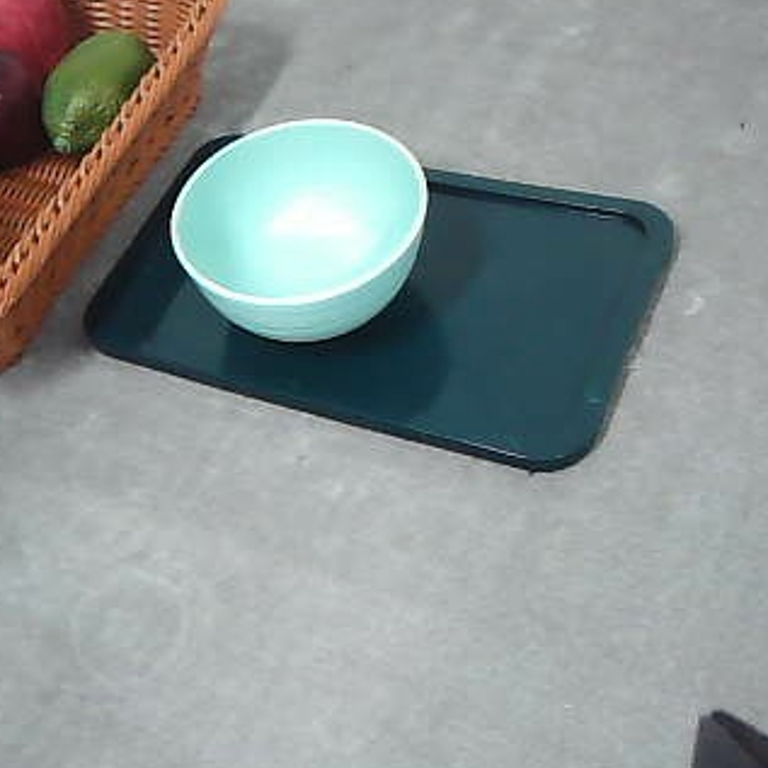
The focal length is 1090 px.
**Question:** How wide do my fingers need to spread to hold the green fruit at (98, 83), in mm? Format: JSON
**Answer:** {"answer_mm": 43}

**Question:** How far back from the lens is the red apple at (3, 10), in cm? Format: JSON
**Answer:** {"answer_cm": 62.0}

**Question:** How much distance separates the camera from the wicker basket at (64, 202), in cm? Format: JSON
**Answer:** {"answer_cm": 53.9}

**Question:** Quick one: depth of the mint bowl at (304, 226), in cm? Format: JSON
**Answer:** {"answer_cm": 54.9}

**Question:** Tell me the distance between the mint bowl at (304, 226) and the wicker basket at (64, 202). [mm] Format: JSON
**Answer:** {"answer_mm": 119}

